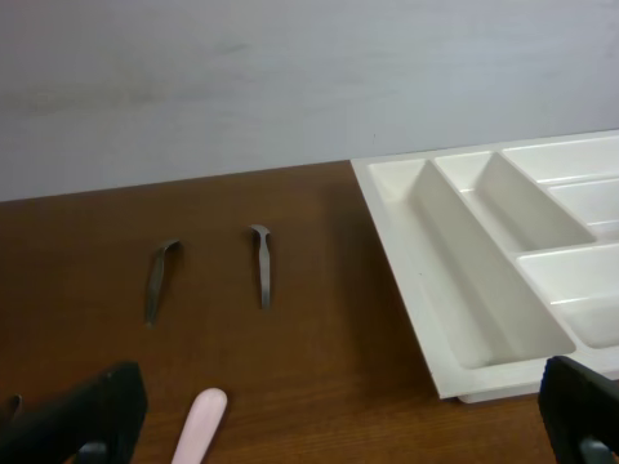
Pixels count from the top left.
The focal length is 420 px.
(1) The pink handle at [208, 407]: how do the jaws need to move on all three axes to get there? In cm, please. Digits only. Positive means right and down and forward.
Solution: (-9.0, 15.2, 12.5)
